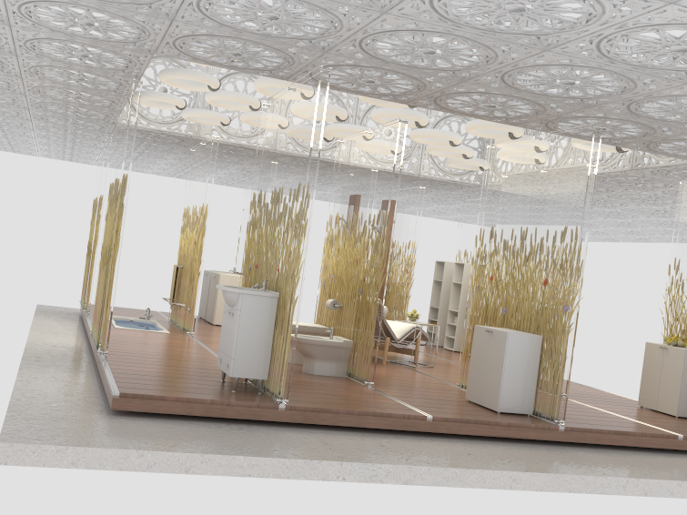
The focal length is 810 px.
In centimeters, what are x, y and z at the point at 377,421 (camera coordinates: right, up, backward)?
(26, -129, -635)

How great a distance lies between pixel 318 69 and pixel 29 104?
20.5ft

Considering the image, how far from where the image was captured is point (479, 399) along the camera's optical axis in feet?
24.6

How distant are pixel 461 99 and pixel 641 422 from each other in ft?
11.6

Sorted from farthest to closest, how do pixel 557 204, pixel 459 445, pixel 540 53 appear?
pixel 557 204 > pixel 459 445 > pixel 540 53

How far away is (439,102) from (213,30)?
249 cm

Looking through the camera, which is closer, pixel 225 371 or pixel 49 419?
pixel 49 419

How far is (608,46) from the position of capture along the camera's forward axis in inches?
218

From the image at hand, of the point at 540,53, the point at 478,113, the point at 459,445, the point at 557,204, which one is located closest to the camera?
the point at 540,53

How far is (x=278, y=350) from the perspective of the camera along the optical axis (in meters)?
6.25

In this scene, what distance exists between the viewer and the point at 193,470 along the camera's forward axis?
4.93 metres

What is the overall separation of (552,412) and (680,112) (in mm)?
2795

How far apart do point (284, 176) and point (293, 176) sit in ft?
0.93

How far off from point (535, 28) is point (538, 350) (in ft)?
10.1

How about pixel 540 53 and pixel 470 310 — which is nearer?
pixel 540 53

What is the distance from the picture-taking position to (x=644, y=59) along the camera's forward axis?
572 cm

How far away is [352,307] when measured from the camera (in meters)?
8.37

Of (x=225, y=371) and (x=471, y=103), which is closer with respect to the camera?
(x=225, y=371)

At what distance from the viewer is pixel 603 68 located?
605 centimetres

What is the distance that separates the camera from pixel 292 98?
6825mm

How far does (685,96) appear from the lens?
6574 mm

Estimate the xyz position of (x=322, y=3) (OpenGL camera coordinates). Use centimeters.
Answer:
(-14, 167, -533)

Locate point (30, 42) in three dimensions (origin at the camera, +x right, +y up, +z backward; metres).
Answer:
(-2.88, 1.98, -7.30)
